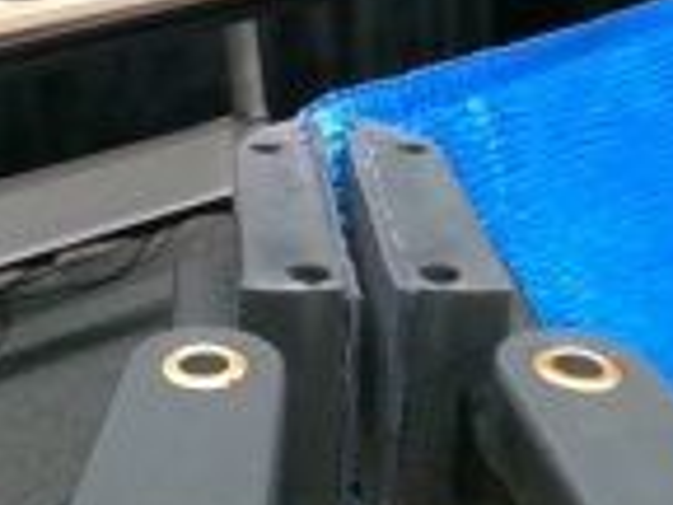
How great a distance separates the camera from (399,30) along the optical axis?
2579 millimetres

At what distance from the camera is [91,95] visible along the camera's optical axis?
209.6 centimetres

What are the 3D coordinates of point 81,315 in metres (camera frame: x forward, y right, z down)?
(2.029, -0.516, 0.125)

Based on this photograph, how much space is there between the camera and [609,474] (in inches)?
2.57

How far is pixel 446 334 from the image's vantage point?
82mm

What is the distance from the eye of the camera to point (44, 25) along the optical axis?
116.7 centimetres

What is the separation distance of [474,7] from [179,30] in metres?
1.688

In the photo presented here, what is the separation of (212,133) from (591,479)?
1.843m

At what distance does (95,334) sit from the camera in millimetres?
1968

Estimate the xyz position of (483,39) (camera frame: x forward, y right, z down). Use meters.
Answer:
(2.757, 0.392, -0.579)

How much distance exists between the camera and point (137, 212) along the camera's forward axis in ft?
6.024

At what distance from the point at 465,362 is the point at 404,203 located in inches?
0.73

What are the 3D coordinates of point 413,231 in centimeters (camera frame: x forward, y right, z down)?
(9.1, 0.7, -0.2)

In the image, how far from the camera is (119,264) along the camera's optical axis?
222.6 cm

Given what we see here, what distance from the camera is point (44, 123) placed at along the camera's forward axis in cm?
205.5
